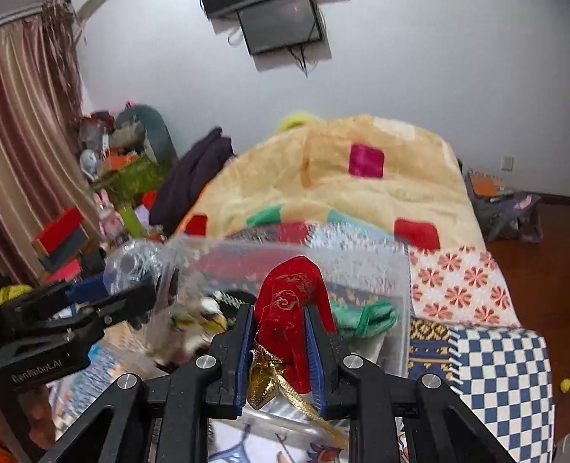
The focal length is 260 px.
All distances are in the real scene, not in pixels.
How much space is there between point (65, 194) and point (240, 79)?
1422 mm

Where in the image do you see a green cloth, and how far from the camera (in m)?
(367, 315), 0.157 m

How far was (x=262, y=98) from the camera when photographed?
1.358 meters

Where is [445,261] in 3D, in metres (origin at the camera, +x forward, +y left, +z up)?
(0.358, -0.260, -0.044)

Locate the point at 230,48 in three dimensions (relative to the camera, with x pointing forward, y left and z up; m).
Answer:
(1.196, 0.297, 1.064)

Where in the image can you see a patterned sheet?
(505,375)

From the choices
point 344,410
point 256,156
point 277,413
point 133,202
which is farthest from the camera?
point 133,202

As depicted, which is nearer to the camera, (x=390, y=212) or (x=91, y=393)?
(x=91, y=393)

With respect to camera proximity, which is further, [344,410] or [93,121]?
[93,121]

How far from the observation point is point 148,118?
57.83 inches

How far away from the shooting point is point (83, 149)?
1547 millimetres

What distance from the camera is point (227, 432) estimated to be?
16.8cm

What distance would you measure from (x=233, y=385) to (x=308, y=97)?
1.472 metres

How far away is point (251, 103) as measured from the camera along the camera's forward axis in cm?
139.5

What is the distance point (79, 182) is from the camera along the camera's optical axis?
139.9cm

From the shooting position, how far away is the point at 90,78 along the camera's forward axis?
4.630ft

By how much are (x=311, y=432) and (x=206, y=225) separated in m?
0.567

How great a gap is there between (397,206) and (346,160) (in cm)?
17.9

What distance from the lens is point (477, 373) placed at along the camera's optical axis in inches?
6.46
